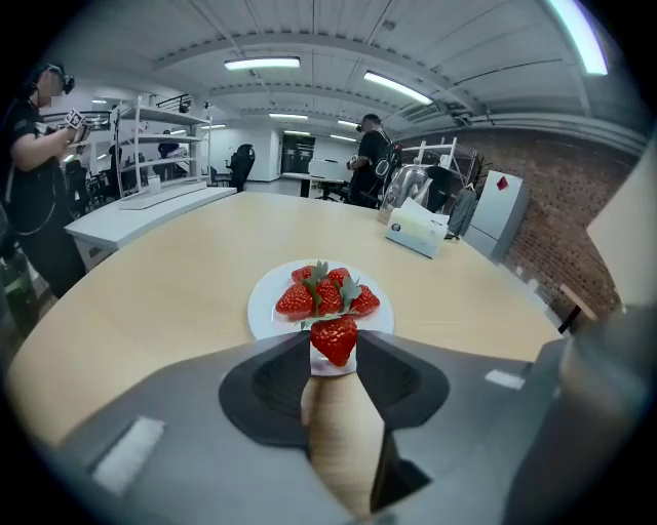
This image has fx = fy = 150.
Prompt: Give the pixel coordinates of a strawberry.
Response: (x=336, y=339)

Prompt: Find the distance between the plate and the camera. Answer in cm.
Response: 13.4 cm.

